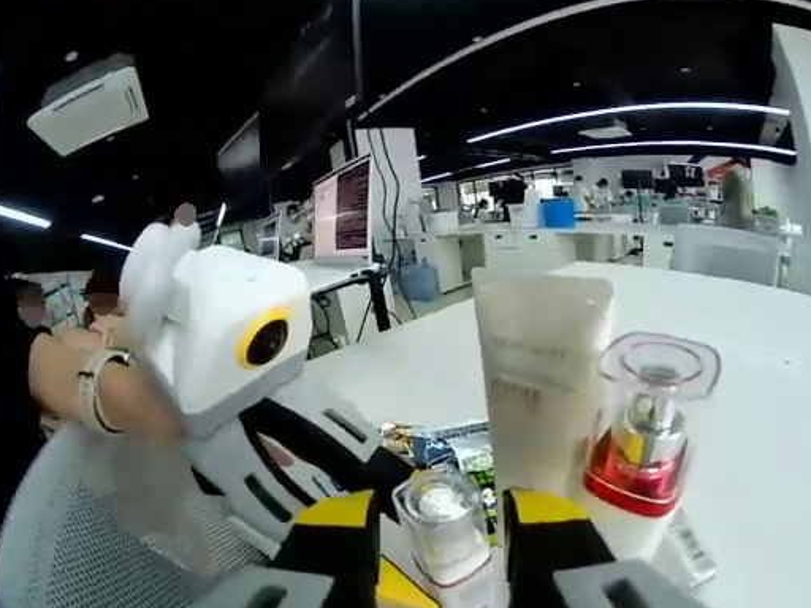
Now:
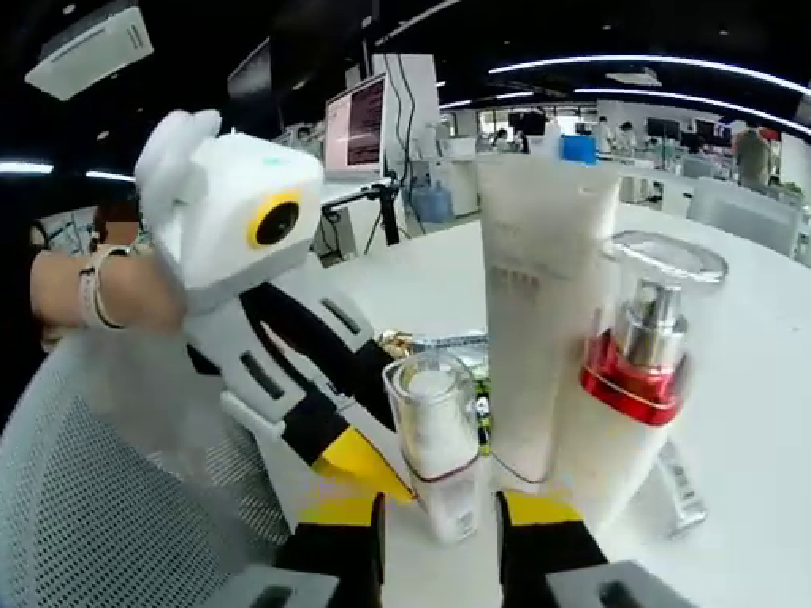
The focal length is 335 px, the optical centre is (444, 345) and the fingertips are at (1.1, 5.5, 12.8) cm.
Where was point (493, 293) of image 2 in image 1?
[494, 403]
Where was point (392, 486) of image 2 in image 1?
[408, 593]
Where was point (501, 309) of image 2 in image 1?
[503, 419]
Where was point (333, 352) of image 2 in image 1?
[341, 462]
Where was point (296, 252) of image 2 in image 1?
[291, 367]
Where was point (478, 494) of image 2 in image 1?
[492, 587]
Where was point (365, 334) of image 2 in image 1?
[372, 443]
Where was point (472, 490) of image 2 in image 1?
[487, 586]
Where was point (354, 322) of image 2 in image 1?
[359, 430]
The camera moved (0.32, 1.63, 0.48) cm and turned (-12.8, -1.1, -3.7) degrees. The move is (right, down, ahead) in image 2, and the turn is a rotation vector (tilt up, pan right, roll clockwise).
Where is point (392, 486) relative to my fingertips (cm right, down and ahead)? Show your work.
Match in image 1: (408, 593)
Lens distortion: too large to triangulate
Estimated depth ≈ 13.8 cm
Right of the camera ≈ -2.3 cm
Down from the camera ≈ 6.3 cm
Offset = (right, down, depth) - fingertips = (-2.3, 6.3, 13.8) - (1.1, 5.5, 12.8) = (-3.4, 0.8, 1.0) cm
Would the fingertips close on that exact spot? maybe
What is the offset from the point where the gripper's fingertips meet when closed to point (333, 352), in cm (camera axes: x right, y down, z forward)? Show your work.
Match in image 1: (341, 462)
Lens distortion: too large to triangulate
Estimated depth ≈ 16.2 cm
Right of the camera ≈ -5.6 cm
Down from the camera ≈ 0.3 cm
Offset = (right, down, depth) - fingertips = (-5.6, 0.3, 16.2) - (1.1, 5.5, 12.8) = (-6.7, -5.2, 3.4) cm
Would the fingertips close on that exact spot? no
